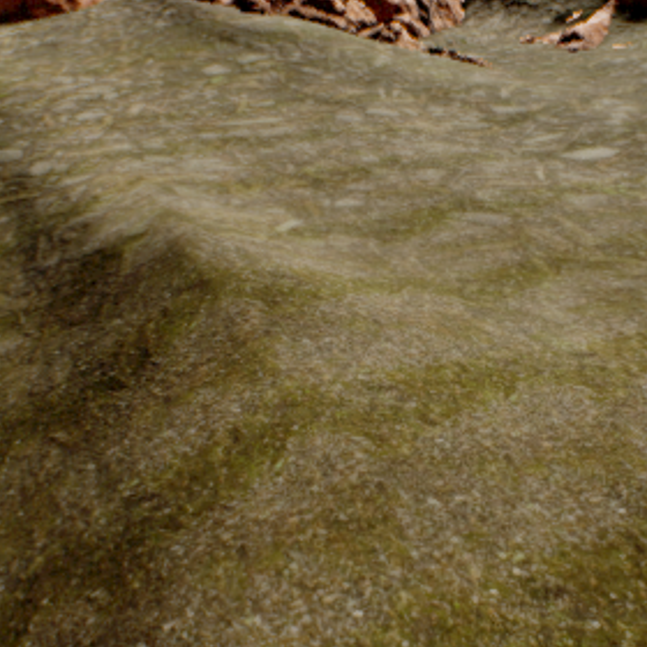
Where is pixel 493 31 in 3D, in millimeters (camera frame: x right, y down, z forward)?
(9148, -15498, 38790)

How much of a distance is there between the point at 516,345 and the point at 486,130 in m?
13.0

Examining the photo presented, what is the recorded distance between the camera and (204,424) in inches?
373

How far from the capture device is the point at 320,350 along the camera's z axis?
10.1m

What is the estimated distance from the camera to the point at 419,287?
40.5ft

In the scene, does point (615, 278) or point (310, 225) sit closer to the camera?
point (615, 278)

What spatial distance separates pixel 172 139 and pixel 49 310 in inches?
335

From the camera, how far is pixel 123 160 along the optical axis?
19.3 meters

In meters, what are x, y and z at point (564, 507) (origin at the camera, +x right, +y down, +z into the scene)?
(2.63, 2.01, 7.64)

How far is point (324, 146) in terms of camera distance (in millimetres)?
20010

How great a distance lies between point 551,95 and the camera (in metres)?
24.0

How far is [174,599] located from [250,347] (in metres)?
3.79

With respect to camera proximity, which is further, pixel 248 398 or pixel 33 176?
pixel 33 176

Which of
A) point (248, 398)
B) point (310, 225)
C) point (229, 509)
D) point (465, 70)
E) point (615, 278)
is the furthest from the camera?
point (465, 70)

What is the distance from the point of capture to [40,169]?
65.5 feet

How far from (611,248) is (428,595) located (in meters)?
9.06

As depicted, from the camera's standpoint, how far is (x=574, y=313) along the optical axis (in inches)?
453

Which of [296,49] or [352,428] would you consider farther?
[296,49]

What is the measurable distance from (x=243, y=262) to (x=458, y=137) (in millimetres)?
10941

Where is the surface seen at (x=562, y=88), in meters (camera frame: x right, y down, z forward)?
(8.38, -8.19, 24.95)

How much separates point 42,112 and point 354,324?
55.4 ft

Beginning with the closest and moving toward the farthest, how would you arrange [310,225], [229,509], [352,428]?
[229,509], [352,428], [310,225]

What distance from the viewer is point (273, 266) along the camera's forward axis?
12315mm
